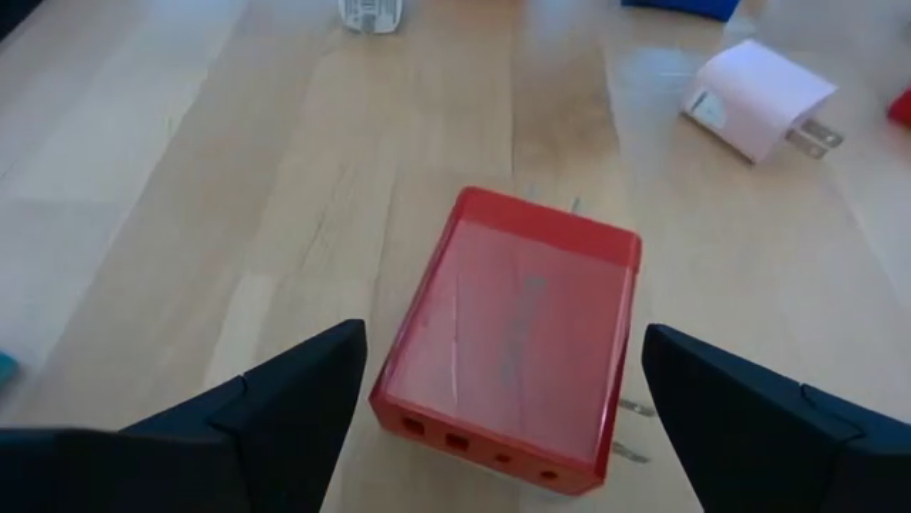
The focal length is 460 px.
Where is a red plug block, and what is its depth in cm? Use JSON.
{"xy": [514, 342], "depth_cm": 9.1}
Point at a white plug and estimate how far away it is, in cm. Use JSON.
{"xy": [753, 99], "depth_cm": 18.7}
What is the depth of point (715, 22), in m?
0.262
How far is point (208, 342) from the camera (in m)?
0.142
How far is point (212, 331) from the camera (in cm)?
14.4
